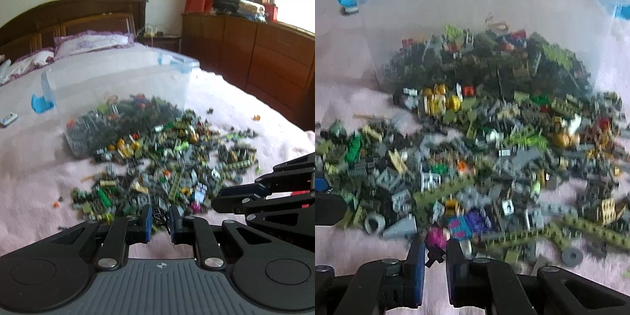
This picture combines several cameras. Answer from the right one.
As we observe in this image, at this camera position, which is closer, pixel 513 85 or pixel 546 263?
pixel 546 263

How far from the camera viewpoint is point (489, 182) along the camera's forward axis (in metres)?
0.249

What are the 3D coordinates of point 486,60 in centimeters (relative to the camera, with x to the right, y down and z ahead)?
(1.6, -9.8, 31.2)

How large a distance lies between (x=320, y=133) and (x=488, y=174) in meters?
0.172

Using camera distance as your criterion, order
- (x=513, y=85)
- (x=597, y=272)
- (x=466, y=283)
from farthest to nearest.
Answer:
(x=513, y=85) > (x=597, y=272) > (x=466, y=283)

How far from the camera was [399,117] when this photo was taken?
310 mm

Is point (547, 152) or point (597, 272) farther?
point (547, 152)

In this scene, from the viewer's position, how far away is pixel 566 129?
0.281 m

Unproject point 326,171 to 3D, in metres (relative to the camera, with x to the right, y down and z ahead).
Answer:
(-0.128, 0.011, 0.257)

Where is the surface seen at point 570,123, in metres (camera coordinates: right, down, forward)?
(0.091, -0.032, 0.284)

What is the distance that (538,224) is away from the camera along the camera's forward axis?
0.730 feet

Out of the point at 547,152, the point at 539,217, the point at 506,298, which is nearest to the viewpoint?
the point at 506,298

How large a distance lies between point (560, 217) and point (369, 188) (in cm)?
14.9

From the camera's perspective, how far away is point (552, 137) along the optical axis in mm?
282

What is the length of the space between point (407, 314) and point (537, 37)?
26.1 centimetres

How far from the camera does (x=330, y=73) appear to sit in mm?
393

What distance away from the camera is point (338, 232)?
217 millimetres

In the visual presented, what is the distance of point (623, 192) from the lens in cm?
24.8

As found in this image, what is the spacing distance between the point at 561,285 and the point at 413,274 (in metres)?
0.047

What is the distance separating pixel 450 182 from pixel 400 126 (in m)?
0.095

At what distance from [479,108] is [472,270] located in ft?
0.753

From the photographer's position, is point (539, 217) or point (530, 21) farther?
point (530, 21)

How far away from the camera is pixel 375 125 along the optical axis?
30.0 cm
